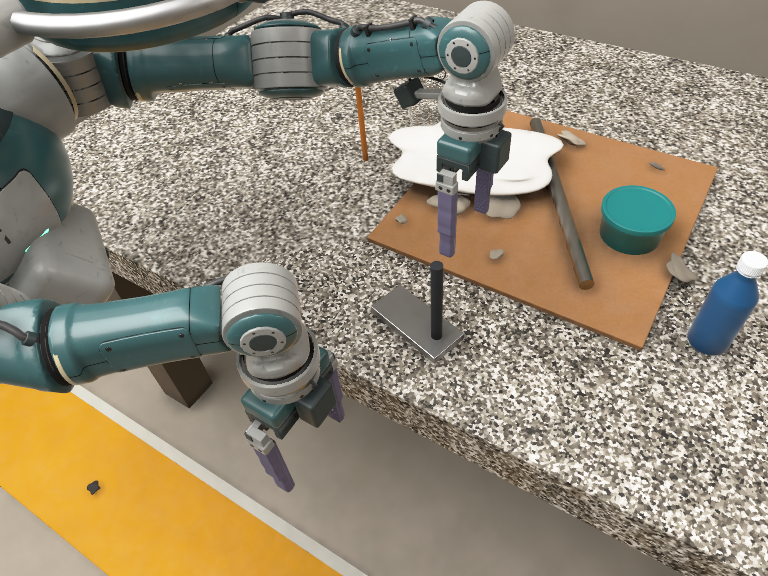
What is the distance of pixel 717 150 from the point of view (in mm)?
1064

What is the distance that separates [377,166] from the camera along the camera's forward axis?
109.7 cm

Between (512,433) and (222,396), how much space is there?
3.883ft

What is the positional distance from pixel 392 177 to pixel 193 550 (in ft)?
3.38

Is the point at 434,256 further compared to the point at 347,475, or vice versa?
the point at 347,475

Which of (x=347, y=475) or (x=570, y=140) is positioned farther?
(x=347, y=475)

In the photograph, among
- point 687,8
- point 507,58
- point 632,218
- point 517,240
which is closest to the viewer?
point 632,218

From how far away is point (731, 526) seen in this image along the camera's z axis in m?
0.65

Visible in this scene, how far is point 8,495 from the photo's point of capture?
1574 mm

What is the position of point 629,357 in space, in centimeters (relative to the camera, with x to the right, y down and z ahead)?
(32.7, 9.3, 79.6)

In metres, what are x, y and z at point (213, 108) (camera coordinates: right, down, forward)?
(-0.360, -0.379, 1.261)

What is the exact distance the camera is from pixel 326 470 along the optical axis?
1.56 metres

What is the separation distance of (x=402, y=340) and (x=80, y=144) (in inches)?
32.34

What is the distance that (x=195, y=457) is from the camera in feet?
5.28

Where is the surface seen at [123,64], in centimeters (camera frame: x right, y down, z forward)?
(-27.7, -23.8, 63.6)

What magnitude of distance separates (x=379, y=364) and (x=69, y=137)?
0.86m

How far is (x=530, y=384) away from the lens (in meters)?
0.78

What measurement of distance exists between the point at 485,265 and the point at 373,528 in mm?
850

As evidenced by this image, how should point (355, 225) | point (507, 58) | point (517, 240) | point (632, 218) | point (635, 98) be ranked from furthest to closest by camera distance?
point (507, 58), point (635, 98), point (355, 225), point (517, 240), point (632, 218)

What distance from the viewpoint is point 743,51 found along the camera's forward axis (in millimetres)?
1485

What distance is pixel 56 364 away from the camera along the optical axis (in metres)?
0.42

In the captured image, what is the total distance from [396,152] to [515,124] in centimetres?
23.5

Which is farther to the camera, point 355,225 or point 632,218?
point 355,225
